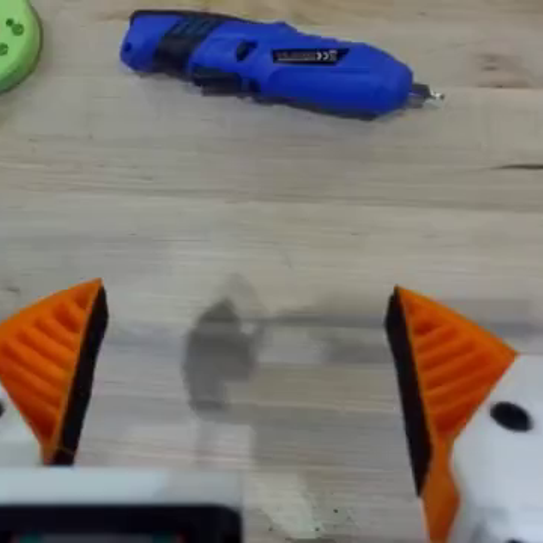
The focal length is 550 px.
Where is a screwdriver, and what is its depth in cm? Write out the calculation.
Position in the image: (243, 58)
Opposite edges: (126, 37), (431, 88)
Span in pixels = √((431 − 126)² + (88 − 37)²) = 309 px
Real span ≈ 22.1 cm
Depth = focal length × real span / span in pixels = 550 × 22.1 / 309 = 39.3 cm
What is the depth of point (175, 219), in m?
0.41
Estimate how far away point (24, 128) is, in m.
0.42
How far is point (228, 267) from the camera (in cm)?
40.1
